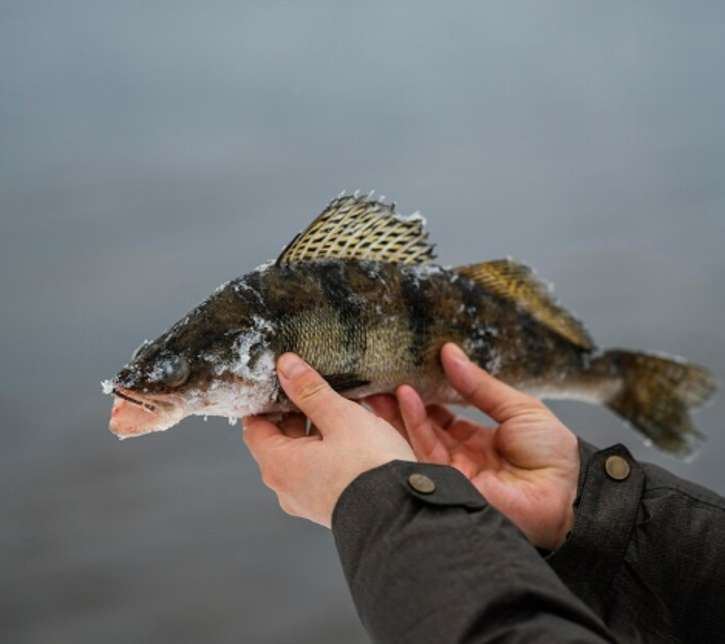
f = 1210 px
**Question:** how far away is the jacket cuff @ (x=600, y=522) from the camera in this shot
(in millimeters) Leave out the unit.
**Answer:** 797

